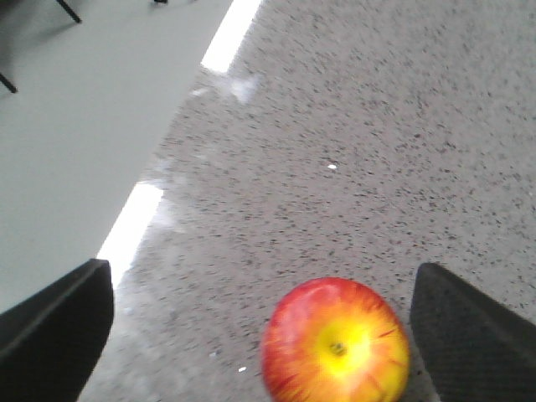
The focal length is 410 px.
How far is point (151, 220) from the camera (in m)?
0.288
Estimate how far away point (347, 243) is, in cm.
27.7
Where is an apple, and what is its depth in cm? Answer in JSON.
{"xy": [333, 345], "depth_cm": 19.3}
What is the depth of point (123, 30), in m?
1.504
